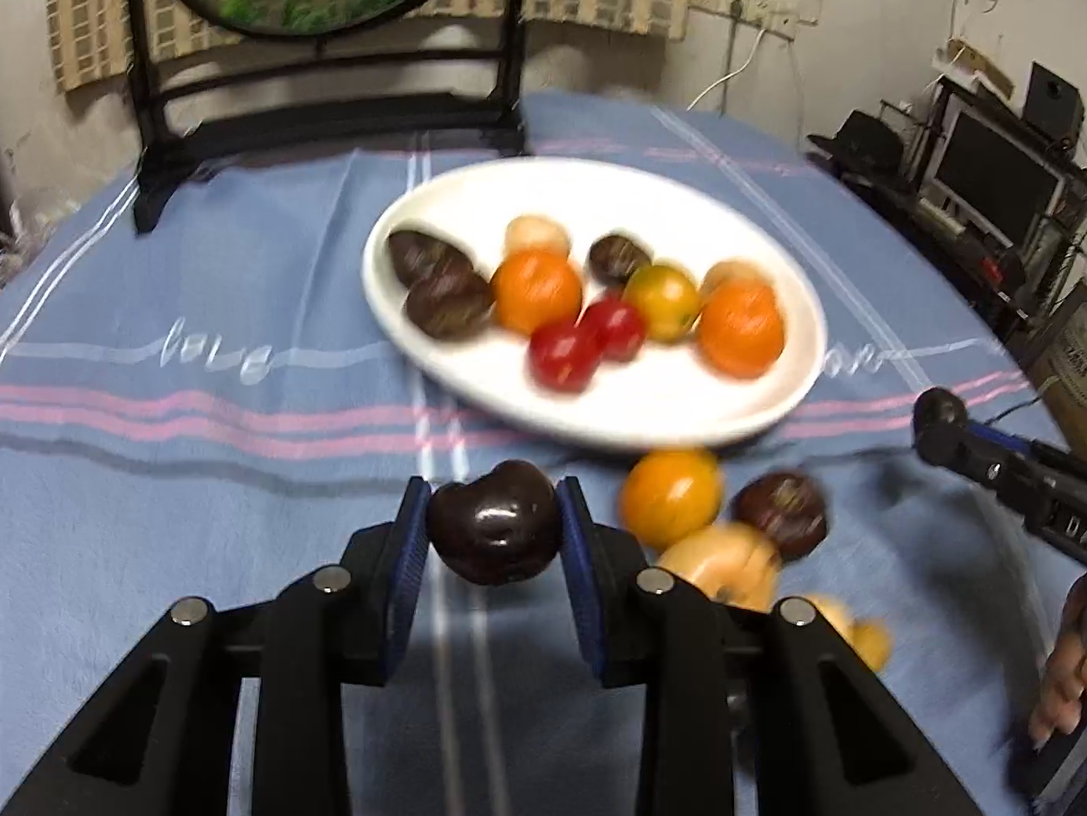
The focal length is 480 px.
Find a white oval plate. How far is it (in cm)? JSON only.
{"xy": [459, 381], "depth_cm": 17.6}
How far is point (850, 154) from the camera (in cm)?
88.3
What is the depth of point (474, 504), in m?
0.108
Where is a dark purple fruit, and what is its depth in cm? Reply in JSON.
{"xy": [494, 534], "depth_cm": 10.4}
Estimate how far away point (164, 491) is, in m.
0.163
